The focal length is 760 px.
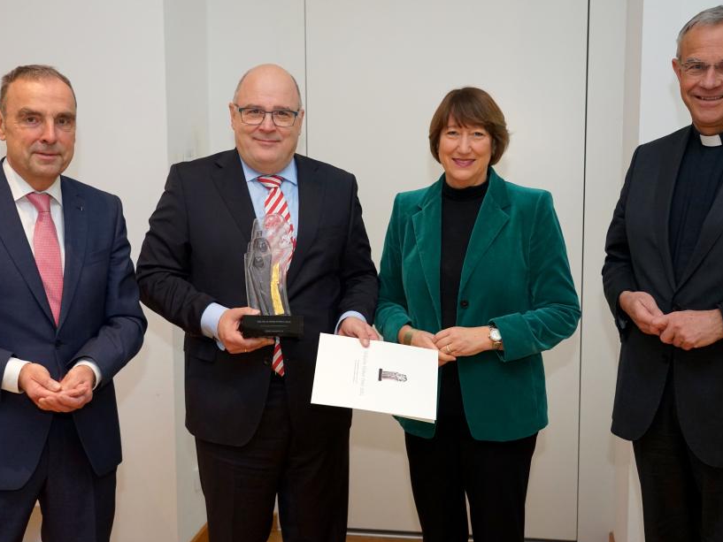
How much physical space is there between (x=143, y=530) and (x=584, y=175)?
2.68 m

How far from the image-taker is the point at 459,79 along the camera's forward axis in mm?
3711

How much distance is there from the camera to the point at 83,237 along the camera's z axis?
2181mm

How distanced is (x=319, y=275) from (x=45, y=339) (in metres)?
0.80

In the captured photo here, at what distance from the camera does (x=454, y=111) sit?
231 cm

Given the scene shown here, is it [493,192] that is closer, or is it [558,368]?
[493,192]

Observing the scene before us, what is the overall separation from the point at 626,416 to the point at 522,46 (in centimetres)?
207

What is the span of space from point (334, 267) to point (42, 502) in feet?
3.58

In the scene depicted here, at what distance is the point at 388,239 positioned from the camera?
2.57 m

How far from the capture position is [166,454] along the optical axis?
351 centimetres

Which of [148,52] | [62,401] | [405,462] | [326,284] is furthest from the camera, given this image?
[405,462]

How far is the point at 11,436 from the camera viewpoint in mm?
2048

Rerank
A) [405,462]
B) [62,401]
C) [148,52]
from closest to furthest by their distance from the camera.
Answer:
[62,401] → [148,52] → [405,462]

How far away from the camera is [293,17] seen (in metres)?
3.79

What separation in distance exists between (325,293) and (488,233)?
530 millimetres

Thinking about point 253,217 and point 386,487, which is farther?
point 386,487

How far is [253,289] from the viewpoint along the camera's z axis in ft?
7.13

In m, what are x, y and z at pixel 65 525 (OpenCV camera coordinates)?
(-0.84, 0.72, 2.13)

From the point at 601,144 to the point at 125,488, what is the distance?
9.06 ft

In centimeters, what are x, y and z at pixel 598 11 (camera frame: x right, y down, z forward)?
(109, -120, 354)

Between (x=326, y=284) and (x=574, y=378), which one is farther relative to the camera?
(x=574, y=378)

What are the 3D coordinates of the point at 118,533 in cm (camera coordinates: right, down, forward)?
(-115, 124, 357)

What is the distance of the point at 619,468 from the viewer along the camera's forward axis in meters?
3.49
